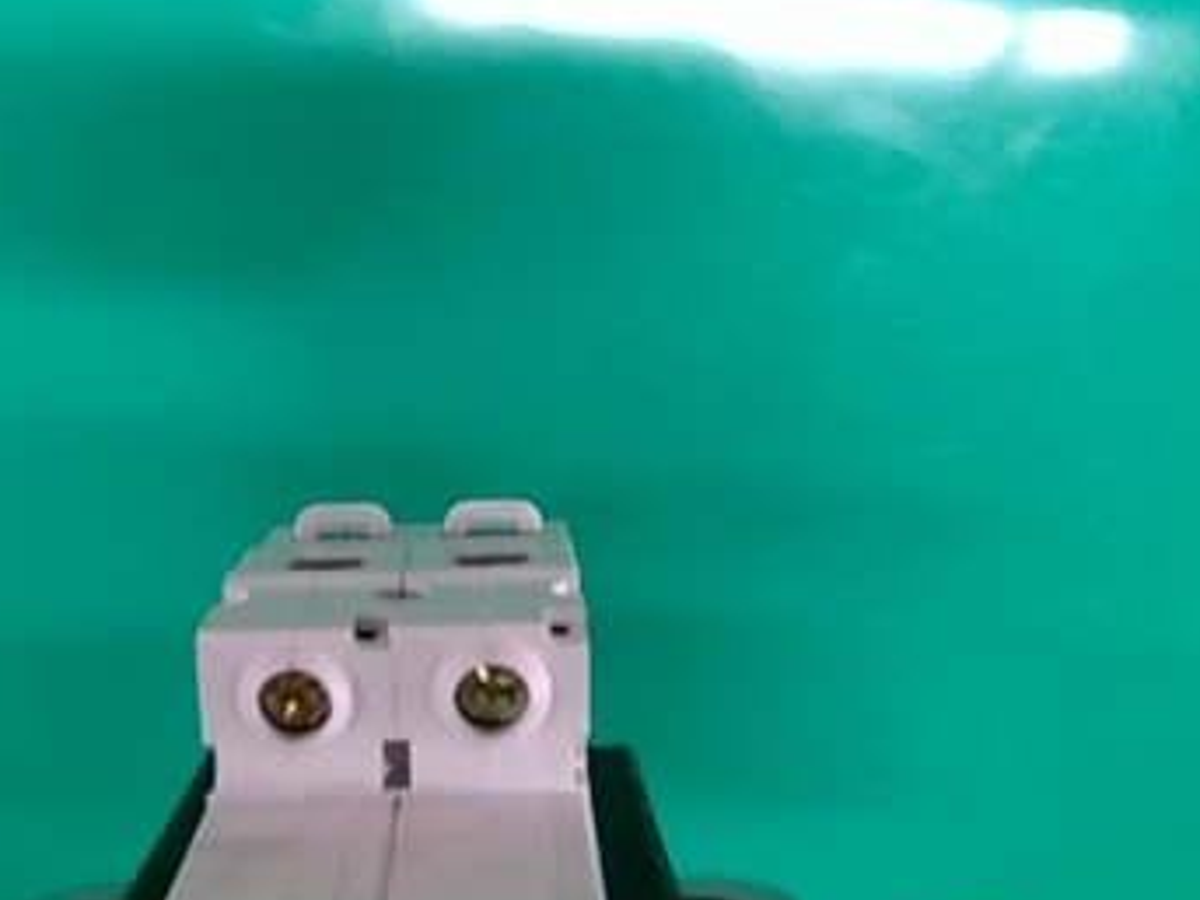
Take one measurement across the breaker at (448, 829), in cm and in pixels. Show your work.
Physical span ≈ 3.7 cm
Edge pixels: (194, 829), (596, 829)
Apparent span = 596 − 194 = 402 px
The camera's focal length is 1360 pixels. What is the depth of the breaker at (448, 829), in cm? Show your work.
Depth = focal length × physical span ÷ apparent span = 1360 × 3.7 ÷ 402 = 12.5 cm
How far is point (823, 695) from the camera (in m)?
0.20
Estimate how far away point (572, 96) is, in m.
0.18
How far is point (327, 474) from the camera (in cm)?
19.4
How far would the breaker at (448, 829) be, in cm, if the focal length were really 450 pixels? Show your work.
Depth = focal length × physical span ÷ apparent span = 450 × 3.7 ÷ 402 = 4.1 cm
